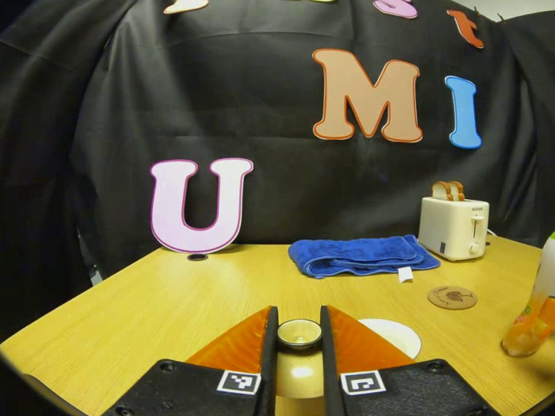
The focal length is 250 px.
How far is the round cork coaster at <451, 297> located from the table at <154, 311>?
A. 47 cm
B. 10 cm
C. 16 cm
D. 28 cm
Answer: A
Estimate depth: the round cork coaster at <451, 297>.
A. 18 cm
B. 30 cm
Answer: B
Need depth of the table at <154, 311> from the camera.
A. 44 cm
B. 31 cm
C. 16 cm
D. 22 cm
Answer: B
